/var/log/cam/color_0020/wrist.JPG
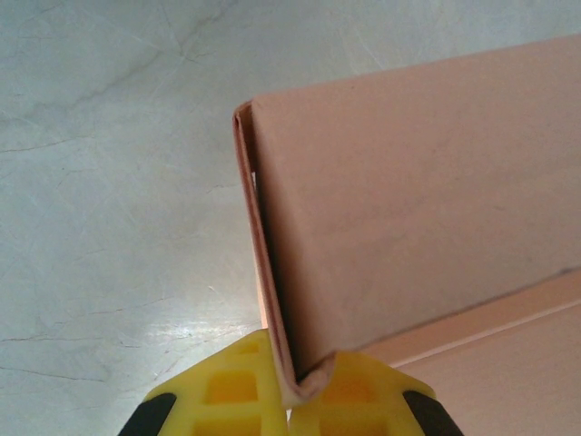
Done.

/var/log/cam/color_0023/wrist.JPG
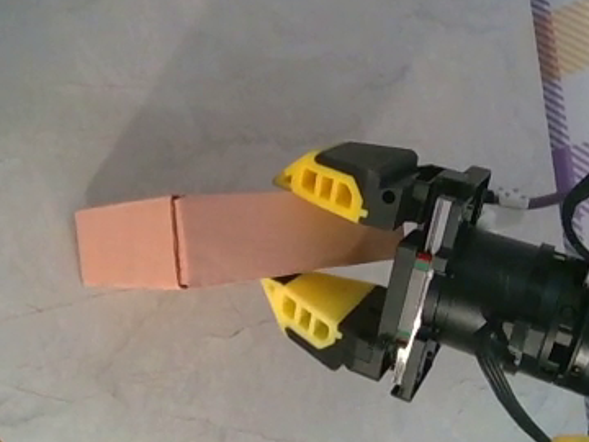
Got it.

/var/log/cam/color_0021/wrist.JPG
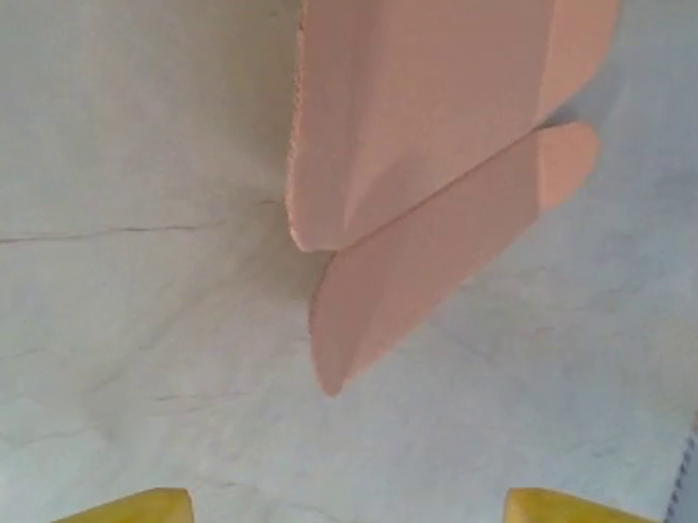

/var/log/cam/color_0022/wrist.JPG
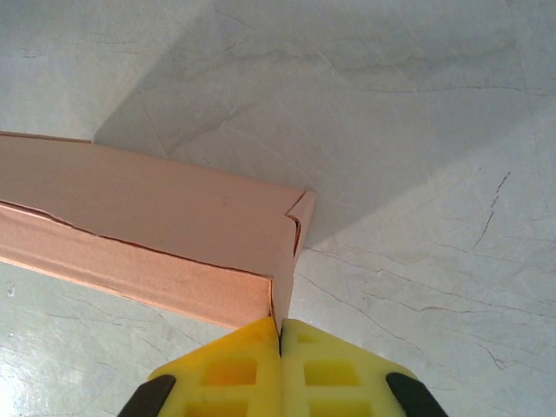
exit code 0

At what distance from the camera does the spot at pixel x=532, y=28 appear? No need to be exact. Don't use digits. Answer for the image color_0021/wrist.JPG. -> Twelve inches
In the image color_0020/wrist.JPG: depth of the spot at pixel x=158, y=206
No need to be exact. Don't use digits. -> Seven inches
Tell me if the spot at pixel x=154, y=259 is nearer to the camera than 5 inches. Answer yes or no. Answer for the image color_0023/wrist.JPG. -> No
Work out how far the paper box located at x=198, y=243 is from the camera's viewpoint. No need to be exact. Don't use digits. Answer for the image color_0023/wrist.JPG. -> Eleven inches
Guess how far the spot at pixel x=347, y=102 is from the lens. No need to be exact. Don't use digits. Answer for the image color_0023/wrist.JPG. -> Twenty inches
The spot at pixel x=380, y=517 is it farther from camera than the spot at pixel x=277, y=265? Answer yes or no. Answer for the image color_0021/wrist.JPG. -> Yes
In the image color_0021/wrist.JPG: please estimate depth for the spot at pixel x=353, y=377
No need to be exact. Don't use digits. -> Eleven inches
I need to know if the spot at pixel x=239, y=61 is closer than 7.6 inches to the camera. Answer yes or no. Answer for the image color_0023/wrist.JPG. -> No
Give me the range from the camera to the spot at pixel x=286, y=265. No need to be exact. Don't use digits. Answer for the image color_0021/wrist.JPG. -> Nine inches
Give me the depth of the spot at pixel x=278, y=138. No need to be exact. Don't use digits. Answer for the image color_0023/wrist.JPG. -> Eighteen inches
